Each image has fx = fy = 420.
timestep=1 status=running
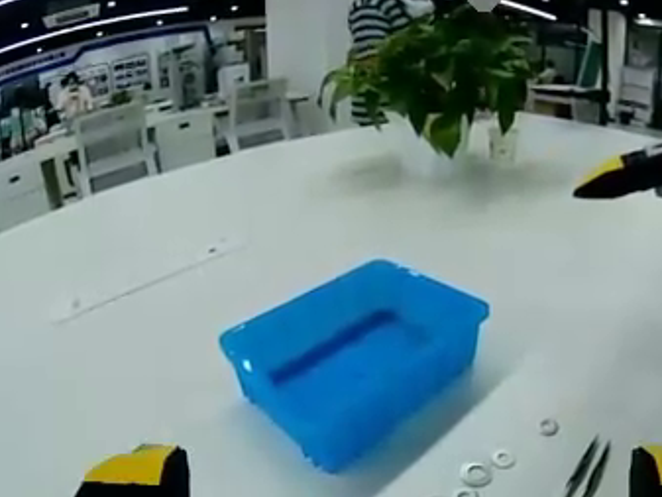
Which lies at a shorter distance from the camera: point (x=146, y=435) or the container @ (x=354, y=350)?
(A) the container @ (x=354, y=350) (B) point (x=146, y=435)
B

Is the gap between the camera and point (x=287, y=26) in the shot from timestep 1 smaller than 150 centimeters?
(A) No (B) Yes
A

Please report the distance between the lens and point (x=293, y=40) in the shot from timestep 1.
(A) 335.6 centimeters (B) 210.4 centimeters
A

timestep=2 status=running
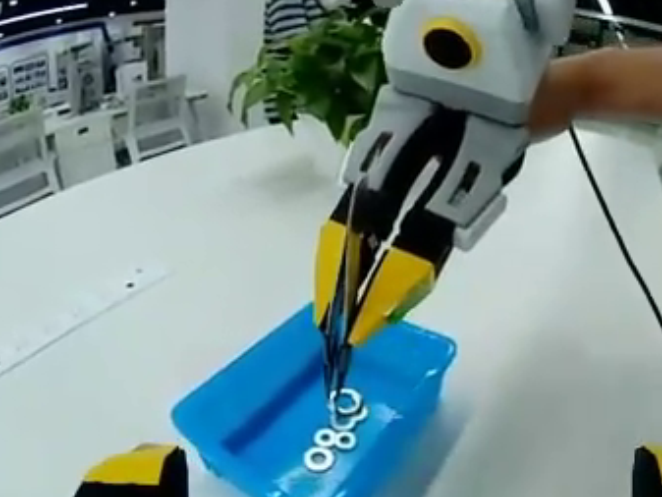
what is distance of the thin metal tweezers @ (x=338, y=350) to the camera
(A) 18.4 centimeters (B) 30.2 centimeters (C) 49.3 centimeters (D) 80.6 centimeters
A

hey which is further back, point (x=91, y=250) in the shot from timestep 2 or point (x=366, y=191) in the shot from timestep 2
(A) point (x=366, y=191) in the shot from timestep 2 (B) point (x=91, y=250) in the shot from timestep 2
B

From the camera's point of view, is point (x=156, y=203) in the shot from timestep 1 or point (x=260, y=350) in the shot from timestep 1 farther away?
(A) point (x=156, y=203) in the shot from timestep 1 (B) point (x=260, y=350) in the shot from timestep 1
A

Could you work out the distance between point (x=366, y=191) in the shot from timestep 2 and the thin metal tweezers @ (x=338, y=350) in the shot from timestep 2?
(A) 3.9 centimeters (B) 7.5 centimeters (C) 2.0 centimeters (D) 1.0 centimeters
B

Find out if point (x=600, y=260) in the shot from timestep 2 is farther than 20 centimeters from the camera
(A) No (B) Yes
B

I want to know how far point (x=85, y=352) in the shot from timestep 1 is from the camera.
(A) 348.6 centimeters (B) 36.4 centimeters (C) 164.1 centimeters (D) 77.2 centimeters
B

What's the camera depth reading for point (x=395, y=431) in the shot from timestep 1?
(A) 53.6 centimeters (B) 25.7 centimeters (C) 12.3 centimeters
B

